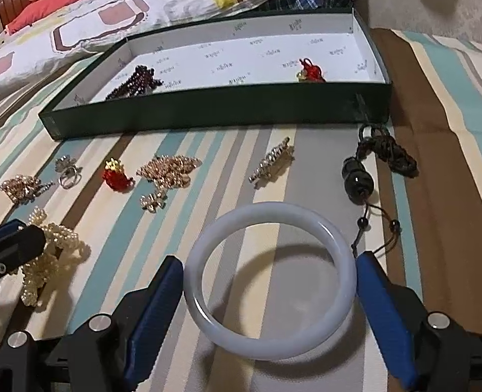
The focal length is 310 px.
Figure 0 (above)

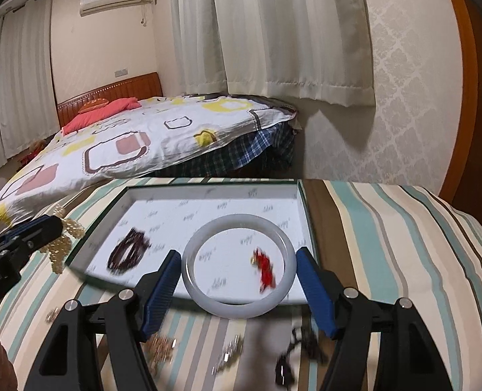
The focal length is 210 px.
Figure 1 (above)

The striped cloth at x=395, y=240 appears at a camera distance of 23.9 cm.
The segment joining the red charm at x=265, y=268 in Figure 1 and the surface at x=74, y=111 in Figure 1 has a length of 271.3 cm.
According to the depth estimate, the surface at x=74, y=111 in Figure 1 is 168.8 cm from the camera.
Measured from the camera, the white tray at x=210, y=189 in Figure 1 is 35.2 cm away.
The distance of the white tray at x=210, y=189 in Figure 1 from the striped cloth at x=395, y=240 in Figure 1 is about 31.4 cm.
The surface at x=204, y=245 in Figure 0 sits 12.8 cm from the camera.
